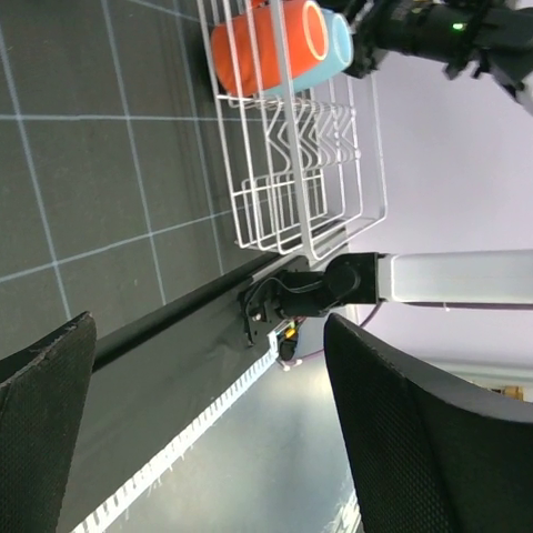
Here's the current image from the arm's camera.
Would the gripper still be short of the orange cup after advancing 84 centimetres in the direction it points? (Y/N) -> N.
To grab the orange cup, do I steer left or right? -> Right.
